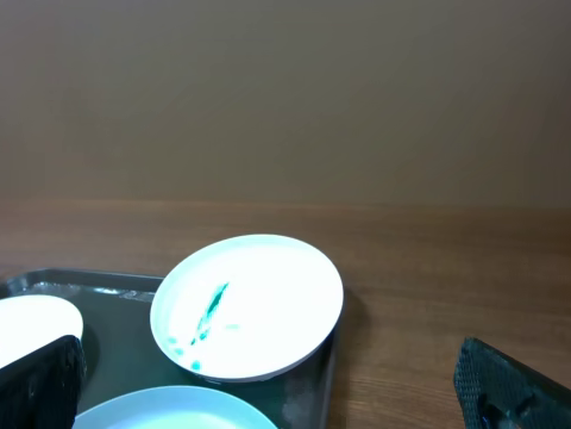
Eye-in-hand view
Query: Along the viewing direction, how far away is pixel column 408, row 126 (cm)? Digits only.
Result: 55.8
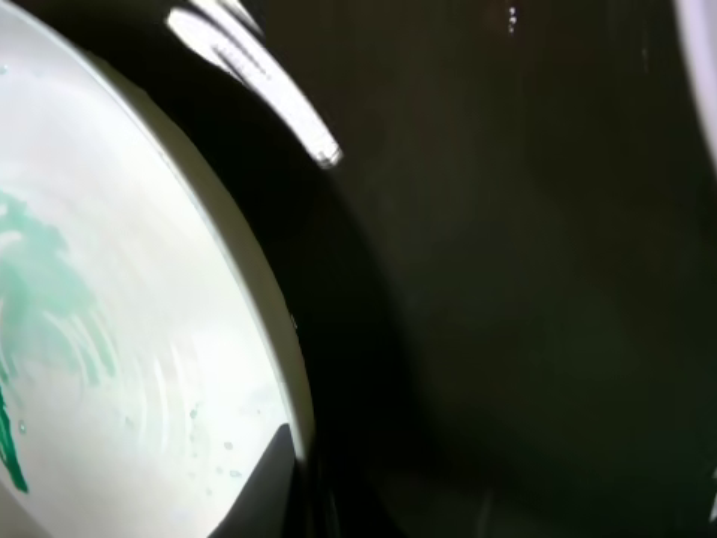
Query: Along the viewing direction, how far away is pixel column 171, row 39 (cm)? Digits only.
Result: 9.3
